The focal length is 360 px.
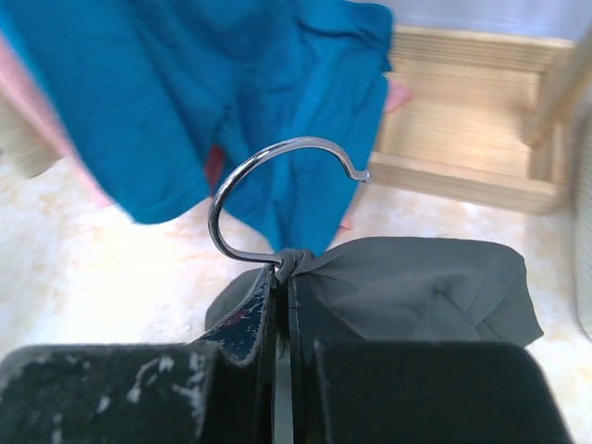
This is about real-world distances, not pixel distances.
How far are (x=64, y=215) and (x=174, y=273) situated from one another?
0.711ft

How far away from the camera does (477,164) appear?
47.2 centimetres

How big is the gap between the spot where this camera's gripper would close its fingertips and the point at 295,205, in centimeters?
31.3

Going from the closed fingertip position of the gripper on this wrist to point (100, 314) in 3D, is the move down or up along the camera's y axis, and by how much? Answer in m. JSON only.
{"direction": "down", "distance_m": 0.098}

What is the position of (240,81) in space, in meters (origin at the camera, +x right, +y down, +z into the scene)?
(-0.068, -0.177, 0.447)

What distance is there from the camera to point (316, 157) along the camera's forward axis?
1.481 ft

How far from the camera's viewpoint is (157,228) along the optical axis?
0.514 meters

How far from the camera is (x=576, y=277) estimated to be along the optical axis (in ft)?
1.289

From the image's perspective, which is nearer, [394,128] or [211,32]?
[211,32]

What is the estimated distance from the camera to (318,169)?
453 mm

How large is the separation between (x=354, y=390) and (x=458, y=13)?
0.688 m

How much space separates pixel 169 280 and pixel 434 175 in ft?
1.181

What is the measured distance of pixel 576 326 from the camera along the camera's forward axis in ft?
1.264

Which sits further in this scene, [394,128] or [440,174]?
[394,128]

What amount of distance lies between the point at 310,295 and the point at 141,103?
200 mm

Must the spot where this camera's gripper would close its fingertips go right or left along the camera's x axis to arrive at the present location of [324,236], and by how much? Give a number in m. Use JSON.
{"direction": "right", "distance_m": 0.039}

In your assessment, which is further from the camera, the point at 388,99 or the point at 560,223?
the point at 388,99

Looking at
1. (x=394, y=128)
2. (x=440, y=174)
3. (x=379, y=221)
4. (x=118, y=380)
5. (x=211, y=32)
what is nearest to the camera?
(x=118, y=380)

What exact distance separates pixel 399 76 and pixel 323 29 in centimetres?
13.4

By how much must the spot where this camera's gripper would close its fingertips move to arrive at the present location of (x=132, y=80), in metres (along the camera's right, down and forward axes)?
(-0.102, -0.113, 0.083)

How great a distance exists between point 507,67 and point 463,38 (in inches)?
3.08

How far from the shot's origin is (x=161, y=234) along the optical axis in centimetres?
50.9

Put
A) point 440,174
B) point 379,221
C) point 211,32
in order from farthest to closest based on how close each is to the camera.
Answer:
point 379,221 > point 440,174 > point 211,32

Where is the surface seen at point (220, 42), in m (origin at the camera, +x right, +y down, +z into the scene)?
(-0.083, -0.201, 0.396)

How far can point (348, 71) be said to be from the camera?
1.658ft

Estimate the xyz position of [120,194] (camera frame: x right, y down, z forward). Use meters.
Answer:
(-0.128, -0.022, 0.263)

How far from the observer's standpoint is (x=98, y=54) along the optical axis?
20.9 cm
